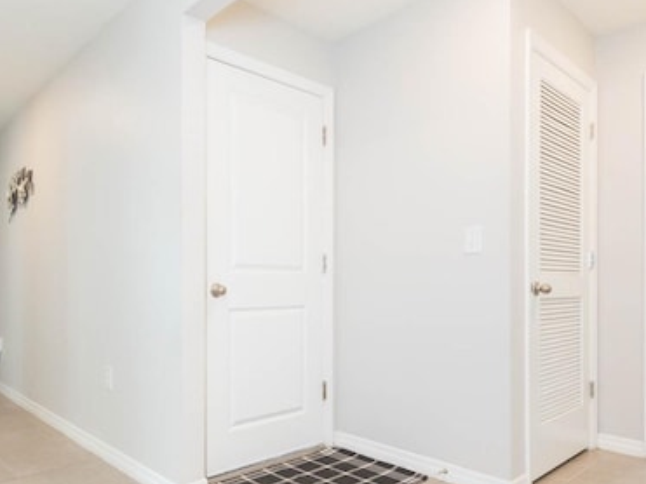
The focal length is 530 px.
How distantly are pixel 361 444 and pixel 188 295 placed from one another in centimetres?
128

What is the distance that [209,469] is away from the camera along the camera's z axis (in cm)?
230

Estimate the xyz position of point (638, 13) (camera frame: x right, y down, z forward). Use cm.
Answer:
(153, -112, 290)

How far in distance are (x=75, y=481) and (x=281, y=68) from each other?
2236 mm

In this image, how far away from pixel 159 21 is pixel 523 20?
157cm

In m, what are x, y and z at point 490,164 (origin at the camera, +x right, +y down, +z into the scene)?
(0.69, -0.32, 2.36)

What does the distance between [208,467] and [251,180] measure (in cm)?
137

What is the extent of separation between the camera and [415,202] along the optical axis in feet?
8.55

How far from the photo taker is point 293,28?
2836 millimetres

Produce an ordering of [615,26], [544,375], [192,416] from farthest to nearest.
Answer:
[615,26] > [544,375] > [192,416]

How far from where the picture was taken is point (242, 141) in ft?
8.41

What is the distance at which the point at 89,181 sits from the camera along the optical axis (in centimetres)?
284

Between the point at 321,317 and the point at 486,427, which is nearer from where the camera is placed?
the point at 486,427

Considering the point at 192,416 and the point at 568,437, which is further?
the point at 568,437

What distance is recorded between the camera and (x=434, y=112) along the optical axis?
8.42 feet

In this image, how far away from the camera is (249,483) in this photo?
2.29 metres

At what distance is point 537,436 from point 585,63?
1.94 metres

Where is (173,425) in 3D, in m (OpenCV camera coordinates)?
(-0.64, 0.78, 2.13)

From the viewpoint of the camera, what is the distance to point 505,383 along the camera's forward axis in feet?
7.37

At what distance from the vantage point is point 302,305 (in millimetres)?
2782

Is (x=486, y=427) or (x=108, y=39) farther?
(x=108, y=39)

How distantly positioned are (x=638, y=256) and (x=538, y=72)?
44.7 inches

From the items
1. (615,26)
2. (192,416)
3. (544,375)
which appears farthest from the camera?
(615,26)
